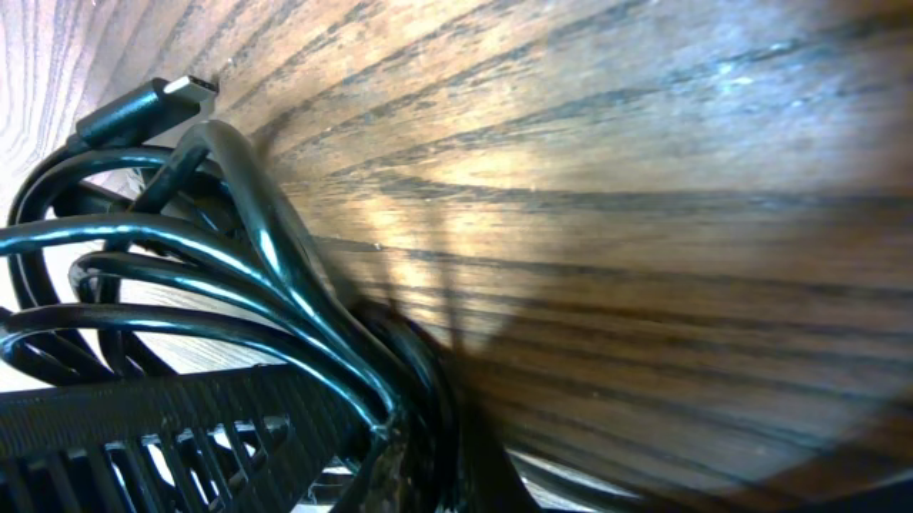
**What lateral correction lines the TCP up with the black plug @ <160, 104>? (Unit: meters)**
left by 0.063m

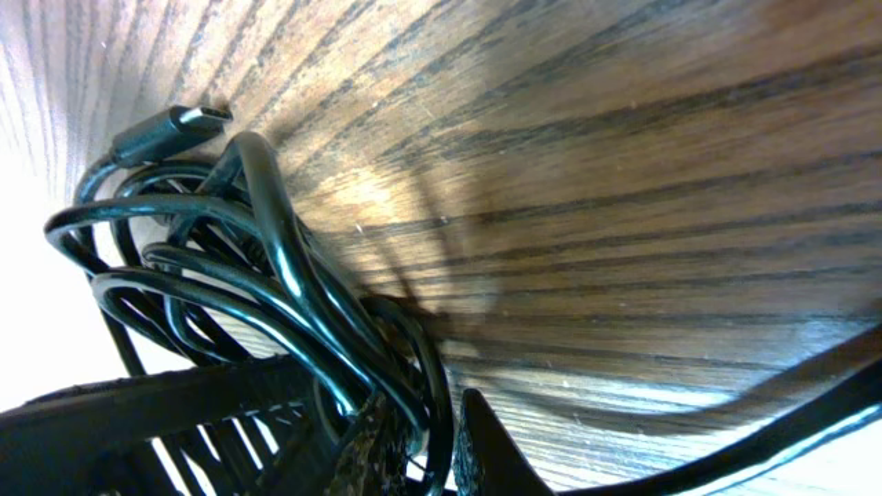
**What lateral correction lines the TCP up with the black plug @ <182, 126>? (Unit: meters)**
left by 0.060m

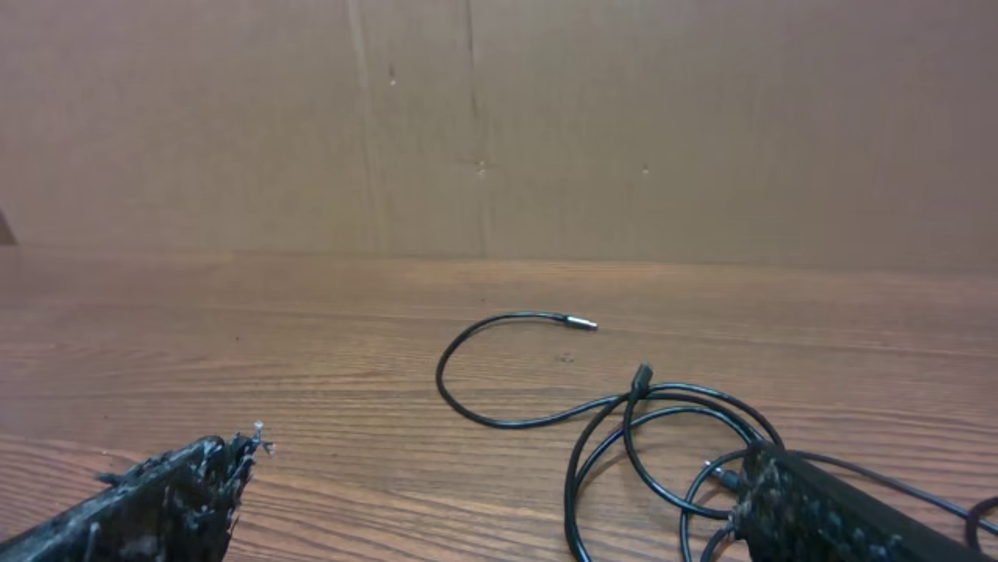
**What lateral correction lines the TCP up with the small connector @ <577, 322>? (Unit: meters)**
right by 0.077m

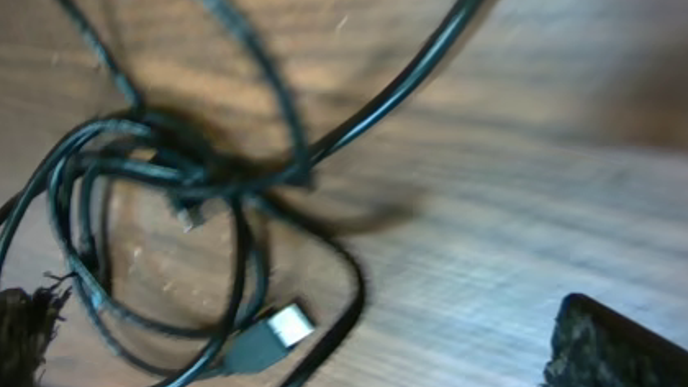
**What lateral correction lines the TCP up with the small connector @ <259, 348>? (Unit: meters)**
left by 0.017m

